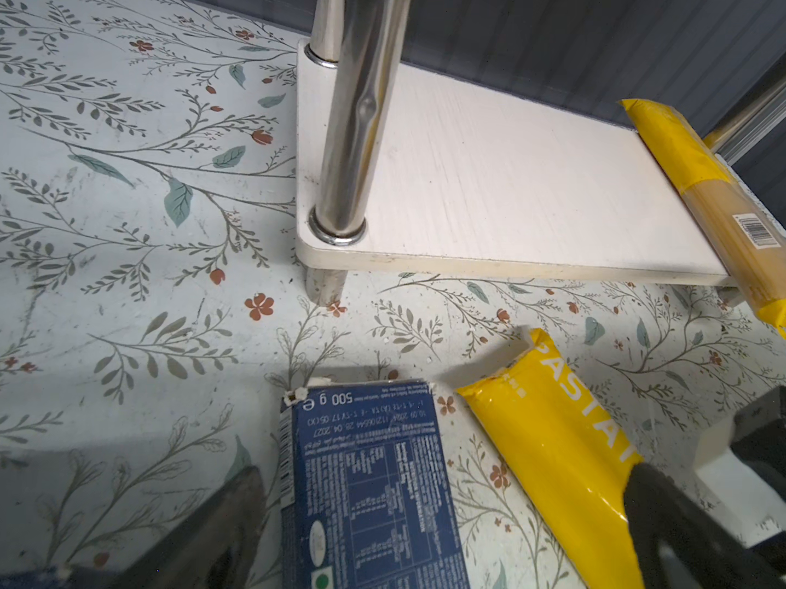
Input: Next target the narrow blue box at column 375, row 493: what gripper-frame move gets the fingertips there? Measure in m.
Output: 0.03 metres left, 0.07 metres down, 0.04 metres forward
